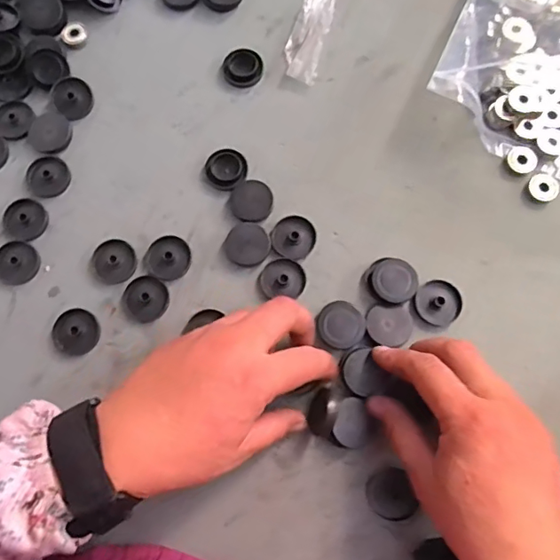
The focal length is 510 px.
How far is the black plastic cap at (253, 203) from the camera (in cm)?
39.0
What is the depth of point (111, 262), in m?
0.380
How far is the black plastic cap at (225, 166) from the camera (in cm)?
40.1
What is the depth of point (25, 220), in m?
0.388
